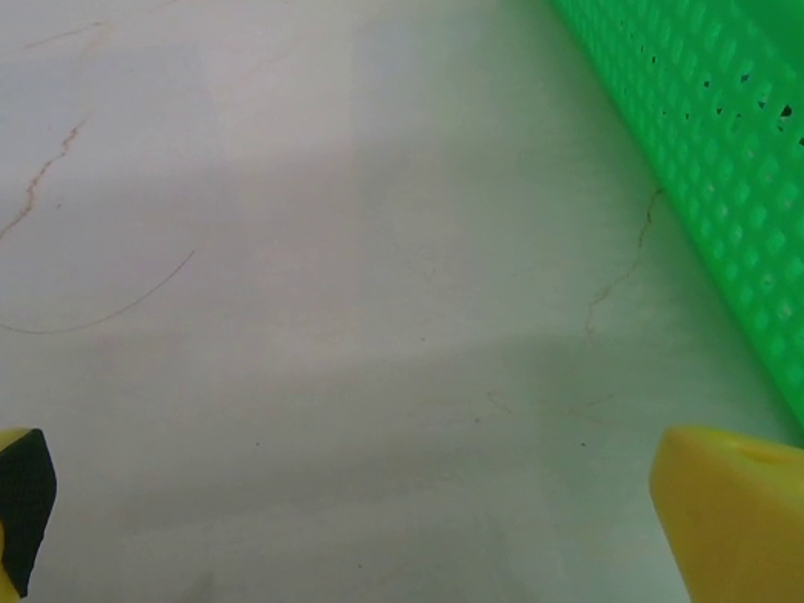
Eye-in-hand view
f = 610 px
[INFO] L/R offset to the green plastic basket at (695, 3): right by 0.082 m
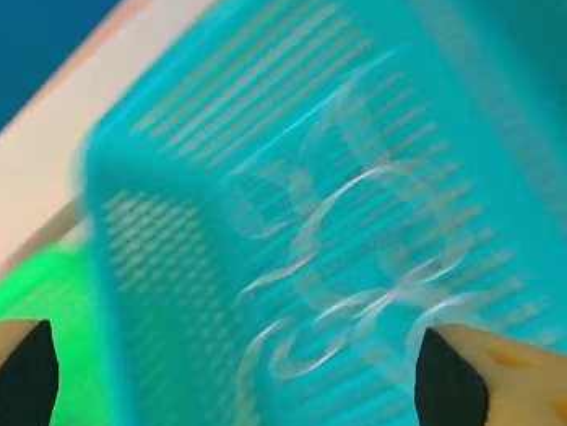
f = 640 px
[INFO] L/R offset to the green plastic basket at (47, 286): left by 0.141 m
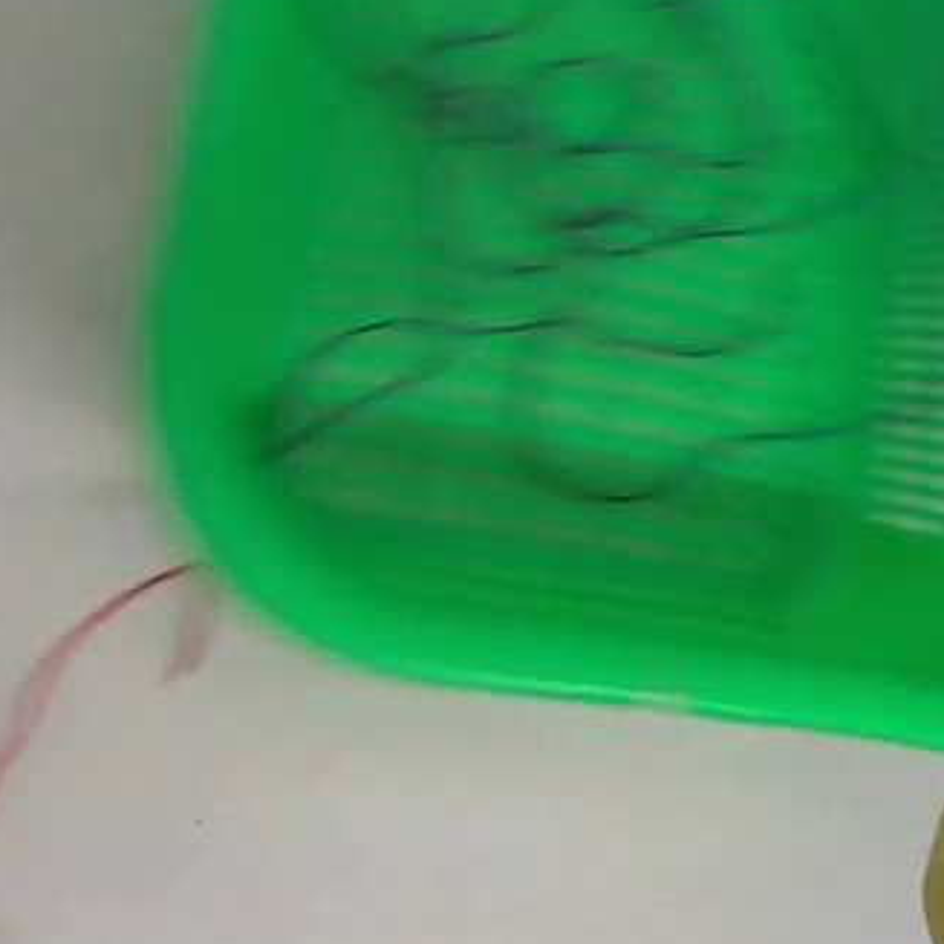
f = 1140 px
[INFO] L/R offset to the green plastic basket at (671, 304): right by 0.097 m
